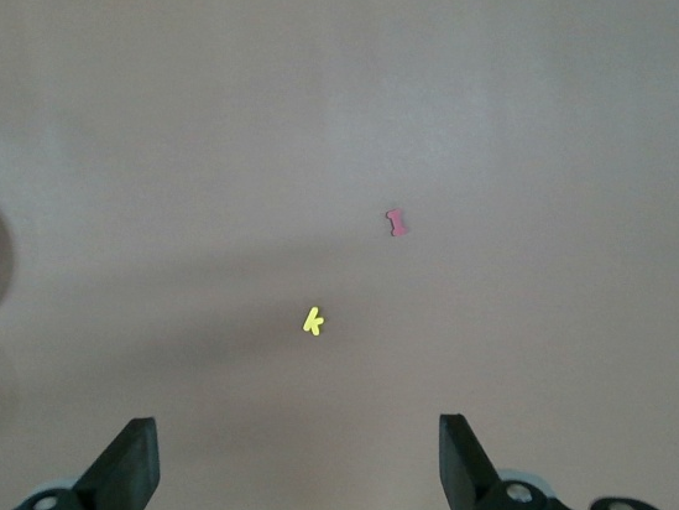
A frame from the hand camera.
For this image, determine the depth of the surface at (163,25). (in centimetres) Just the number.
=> 57.1
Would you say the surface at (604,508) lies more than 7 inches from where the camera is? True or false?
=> false
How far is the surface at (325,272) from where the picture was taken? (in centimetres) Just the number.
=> 61.5
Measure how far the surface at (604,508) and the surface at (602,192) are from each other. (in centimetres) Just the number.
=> 57.9
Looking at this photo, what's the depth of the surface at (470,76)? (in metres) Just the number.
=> 0.576
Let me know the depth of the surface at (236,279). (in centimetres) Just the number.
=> 61.7
